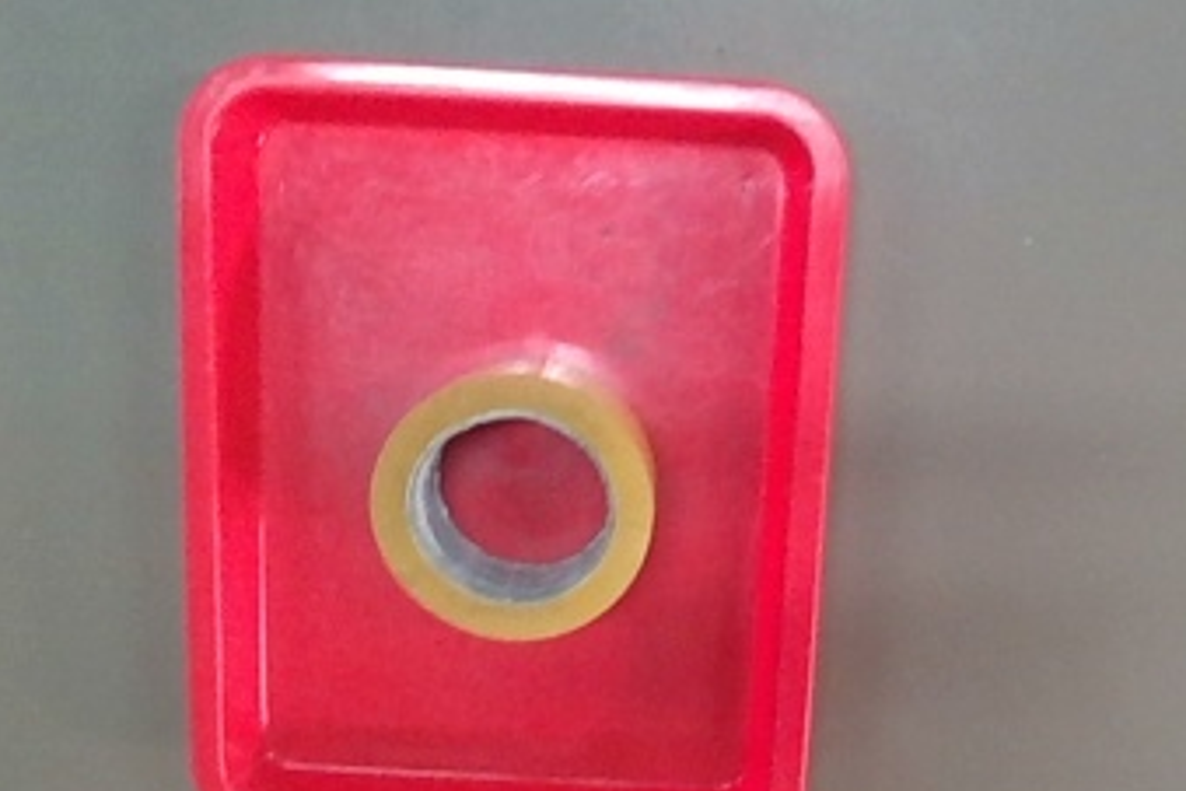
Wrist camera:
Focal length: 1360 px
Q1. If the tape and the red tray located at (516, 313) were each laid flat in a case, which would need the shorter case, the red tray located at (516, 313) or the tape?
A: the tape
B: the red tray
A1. A

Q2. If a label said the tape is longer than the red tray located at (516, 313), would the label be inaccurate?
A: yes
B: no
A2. A

